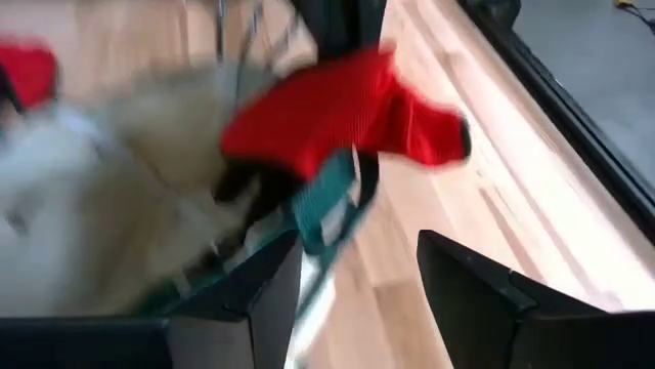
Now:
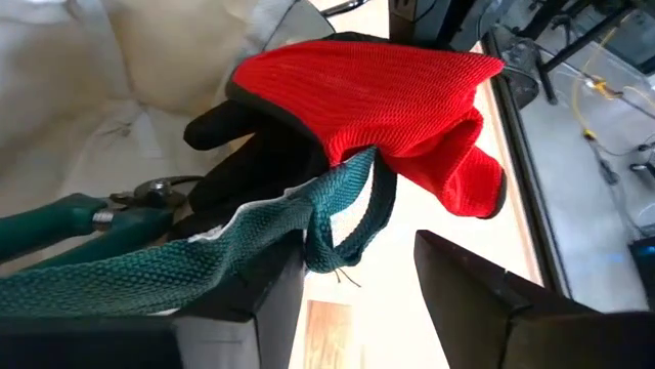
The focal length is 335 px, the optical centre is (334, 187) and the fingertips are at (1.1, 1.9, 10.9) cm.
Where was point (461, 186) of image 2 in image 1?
[424, 142]
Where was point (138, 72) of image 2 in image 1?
[164, 169]
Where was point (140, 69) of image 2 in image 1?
[164, 166]
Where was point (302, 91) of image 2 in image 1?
[270, 134]
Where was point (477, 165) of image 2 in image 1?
[435, 121]
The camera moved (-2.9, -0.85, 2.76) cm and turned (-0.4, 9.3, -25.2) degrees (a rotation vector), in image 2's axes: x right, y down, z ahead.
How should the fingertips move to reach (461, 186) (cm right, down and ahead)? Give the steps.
Match in image 1: (424, 142)
Lens distortion: small
Corrected for the turn = (424, 142) rotated by (0.4, -9.3, 25.2) degrees = (380, 171)
Parallax in x = 380 - 461 = -81 px
Pixels from centre = 380 - 334 = 46 px
Depth = (focal length × move right - pixels from centre × move ahead) / parallax = (335 × (-2.9) - 46 × 2.76) / (-81) = (-971.5 - 126.96) / (-81) = -1098.46 / (-81) = 13.6 cm
Right of the camera = (x - centre x) × depth / focal length = (461 - 334) × 13.6 / 335 = 5.2 cm
Down from the camera = (y - centre y) × depth / focal length = (186 - 187) × 13.6 / 335 = 0.0 cm
From the fingertips = (right, down, depth) - fingertips = (5.2, 0.0, 13.6) - (1.1, 1.9, 10.9) = (4.1, -1.9, 2.7) cm
Is that point where the fingertips would close? no
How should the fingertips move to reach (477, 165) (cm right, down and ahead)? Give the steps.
Match in image 1: (435, 121)
Lens distortion: small
Corrected for the turn = (435, 121) rotated by (0.4, -9.3, 25.2) degrees = (398, 157)
Parallax in x = 398 - 477 = -79 px
Pixels from centre = 398 - 334 = 64 px
Depth = (focal length × move right - pixels from centre × move ahead) / parallax = (335 × (-2.9) - 64 × 2.76) / (-79) = (-971.5 - 176.64) / (-79) = -1148.14 / (-79) = 14.5 cm
Right of the camera = (x - centre x) × depth / focal length = (477 - 334) × 14.5 / 335 = 6.2 cm
Down from the camera = (y - centre y) × depth / focal length = (165 - 187) × 14.5 / 335 = -1.0 cm
From the fingertips = (right, down, depth) - fingertips = (6.2, -1.0, 14.5) - (1.1, 1.9, 10.9) = (5.1, -2.9, 3.6) cm
Is that point where the fingertips would close? no
